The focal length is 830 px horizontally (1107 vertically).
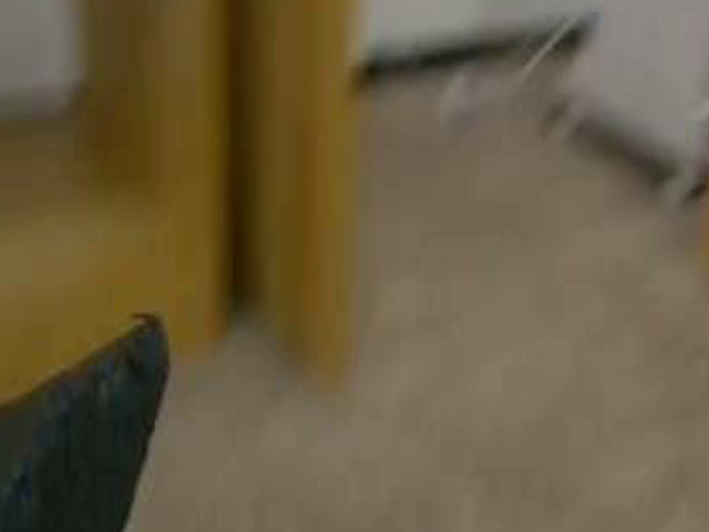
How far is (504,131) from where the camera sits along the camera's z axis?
1.61 meters

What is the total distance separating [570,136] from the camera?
1.61m

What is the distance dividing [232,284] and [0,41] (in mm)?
486

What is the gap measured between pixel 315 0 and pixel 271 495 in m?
0.36

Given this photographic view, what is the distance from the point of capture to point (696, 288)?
1.19 metres

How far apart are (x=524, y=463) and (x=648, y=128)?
74.7 centimetres

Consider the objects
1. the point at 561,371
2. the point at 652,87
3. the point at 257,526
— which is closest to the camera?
the point at 257,526

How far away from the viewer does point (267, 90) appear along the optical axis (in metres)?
0.91

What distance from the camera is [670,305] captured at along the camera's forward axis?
3.771ft

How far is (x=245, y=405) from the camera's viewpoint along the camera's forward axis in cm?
91.2

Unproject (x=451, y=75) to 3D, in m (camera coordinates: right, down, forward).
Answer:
(0.216, -0.311, 1.832)

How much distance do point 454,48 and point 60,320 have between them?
1159 millimetres

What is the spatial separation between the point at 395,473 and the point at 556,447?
0.610 feet

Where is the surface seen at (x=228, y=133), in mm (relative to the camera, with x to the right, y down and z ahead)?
(-139, -111, 972)

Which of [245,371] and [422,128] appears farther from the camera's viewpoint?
[422,128]

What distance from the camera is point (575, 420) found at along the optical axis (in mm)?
929

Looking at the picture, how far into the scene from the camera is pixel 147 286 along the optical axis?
0.91 metres

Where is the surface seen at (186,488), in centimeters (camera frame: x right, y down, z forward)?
(-16.0, 16.2, 81.2)

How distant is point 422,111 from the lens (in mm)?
1643

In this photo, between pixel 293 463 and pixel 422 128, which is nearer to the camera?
pixel 293 463

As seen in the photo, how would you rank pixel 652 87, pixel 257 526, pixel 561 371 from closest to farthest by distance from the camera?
1. pixel 257 526
2. pixel 561 371
3. pixel 652 87

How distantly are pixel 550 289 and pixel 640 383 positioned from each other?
0.19m

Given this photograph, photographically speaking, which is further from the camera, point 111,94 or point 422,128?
point 422,128
